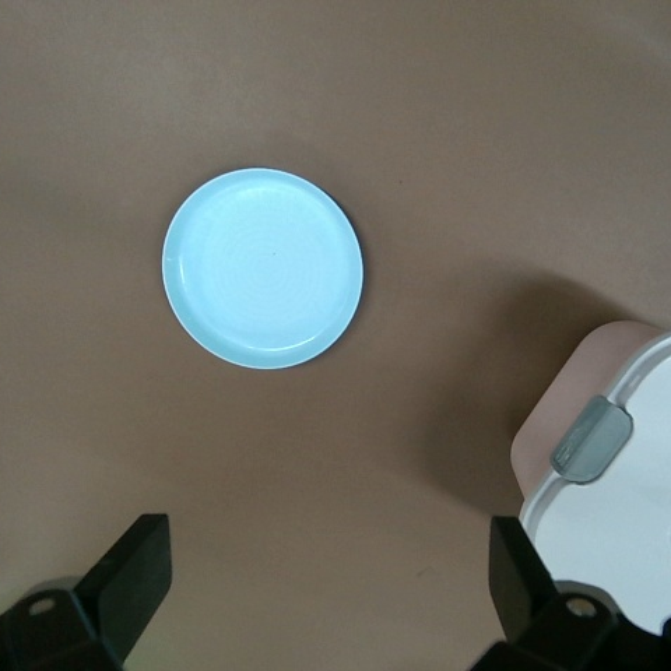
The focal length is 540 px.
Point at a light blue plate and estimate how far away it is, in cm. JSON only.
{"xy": [262, 250], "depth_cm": 50.8}
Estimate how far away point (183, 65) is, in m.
0.47
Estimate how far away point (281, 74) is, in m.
0.47
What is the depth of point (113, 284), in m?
0.52
